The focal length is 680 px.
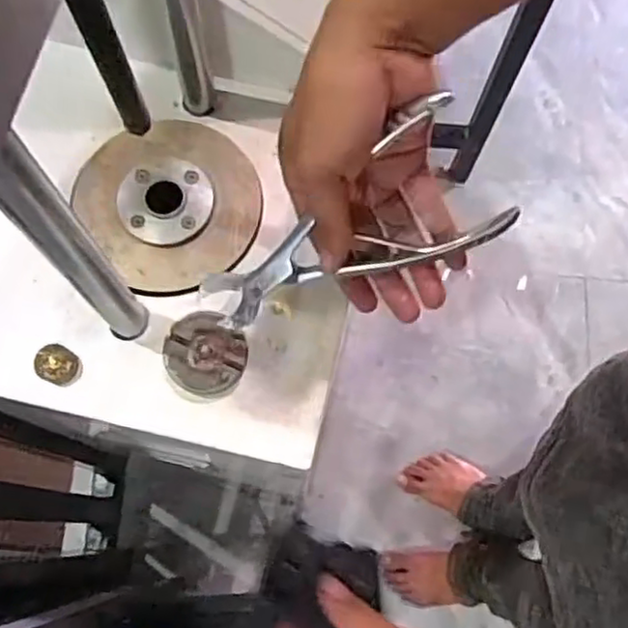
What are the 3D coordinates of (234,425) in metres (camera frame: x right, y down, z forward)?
(-0.052, 0.073, 0.446)

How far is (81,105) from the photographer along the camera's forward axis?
504 millimetres

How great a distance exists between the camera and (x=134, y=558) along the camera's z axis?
1133mm

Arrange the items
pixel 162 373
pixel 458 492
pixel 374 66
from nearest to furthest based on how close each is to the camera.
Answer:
pixel 374 66, pixel 162 373, pixel 458 492

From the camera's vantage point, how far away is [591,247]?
135.6 centimetres

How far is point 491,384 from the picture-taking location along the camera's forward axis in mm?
1278

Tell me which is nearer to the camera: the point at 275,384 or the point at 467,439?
the point at 275,384

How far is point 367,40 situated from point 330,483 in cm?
100.6

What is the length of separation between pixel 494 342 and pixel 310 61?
105.0 centimetres

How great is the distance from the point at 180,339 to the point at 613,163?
4.045 feet

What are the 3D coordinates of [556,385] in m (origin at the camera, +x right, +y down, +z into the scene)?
(0.446, 0.133, 1.264)

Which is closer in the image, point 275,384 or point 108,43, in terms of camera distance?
point 108,43

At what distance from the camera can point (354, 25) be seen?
0.318 metres

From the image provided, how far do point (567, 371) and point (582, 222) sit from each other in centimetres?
30.8

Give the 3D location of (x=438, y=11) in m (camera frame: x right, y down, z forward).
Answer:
(0.057, -0.139, 0.320)

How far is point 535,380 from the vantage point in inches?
50.16

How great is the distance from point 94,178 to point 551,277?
105.2 centimetres

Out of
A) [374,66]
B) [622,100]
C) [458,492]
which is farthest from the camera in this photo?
[622,100]

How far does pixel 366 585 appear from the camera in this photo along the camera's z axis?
1.233 feet

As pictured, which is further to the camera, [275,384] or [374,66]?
[275,384]

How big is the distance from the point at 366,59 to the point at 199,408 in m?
0.242

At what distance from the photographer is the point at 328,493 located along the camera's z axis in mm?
1218

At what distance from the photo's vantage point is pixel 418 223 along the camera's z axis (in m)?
0.385
